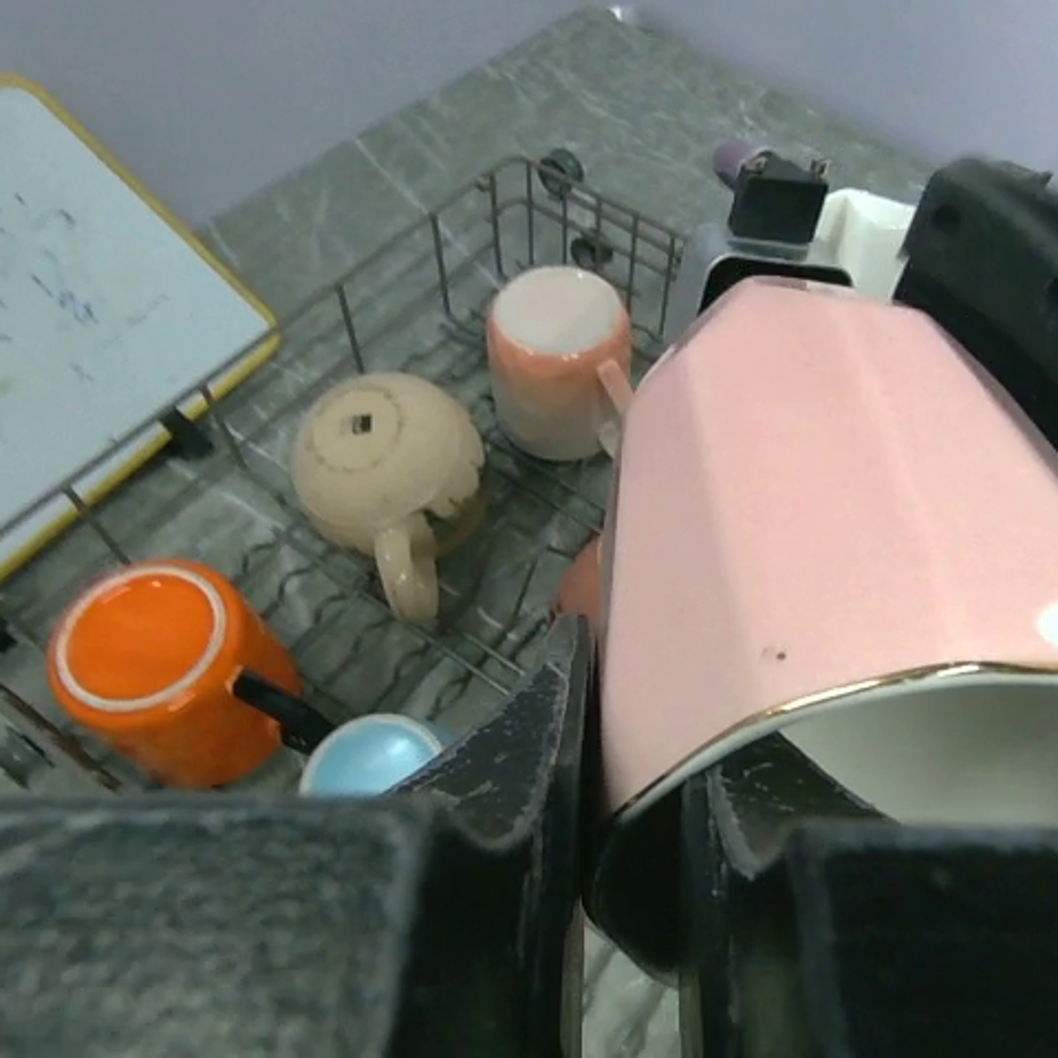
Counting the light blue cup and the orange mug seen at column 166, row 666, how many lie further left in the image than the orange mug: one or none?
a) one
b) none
b) none
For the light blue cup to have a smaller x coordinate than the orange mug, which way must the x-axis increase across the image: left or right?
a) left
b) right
a) left
